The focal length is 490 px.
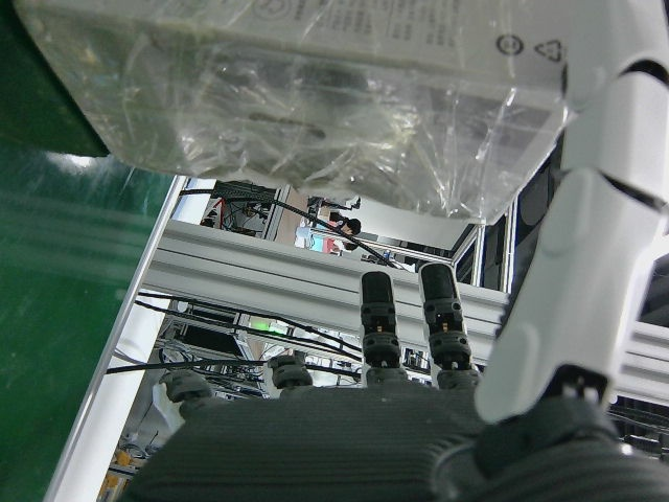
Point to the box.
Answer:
(315, 94)

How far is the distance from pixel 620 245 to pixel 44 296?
0.213 m

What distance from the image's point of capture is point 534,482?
9.8 centimetres

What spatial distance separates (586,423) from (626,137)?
5.8 centimetres

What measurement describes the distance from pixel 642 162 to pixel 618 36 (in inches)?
1.17

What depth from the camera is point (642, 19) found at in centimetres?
11.0

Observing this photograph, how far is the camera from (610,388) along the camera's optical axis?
10.0 cm

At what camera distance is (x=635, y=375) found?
1.354 ft

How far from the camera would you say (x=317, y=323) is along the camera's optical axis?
0.427 m

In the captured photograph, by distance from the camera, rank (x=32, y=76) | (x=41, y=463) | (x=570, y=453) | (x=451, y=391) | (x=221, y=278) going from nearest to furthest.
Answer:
1. (x=570, y=453)
2. (x=451, y=391)
3. (x=32, y=76)
4. (x=41, y=463)
5. (x=221, y=278)

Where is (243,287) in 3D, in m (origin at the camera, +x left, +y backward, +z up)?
(0.081, -0.422, -0.028)

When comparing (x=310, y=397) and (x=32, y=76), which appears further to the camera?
(x=32, y=76)

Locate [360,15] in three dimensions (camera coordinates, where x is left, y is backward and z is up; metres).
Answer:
(-0.008, -0.154, 0.076)

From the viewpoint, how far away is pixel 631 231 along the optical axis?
98 millimetres

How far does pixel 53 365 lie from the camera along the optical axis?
22.3 centimetres

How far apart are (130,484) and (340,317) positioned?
1.054ft

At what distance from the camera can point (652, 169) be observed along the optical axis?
9.8cm

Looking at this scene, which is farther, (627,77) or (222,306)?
(222,306)
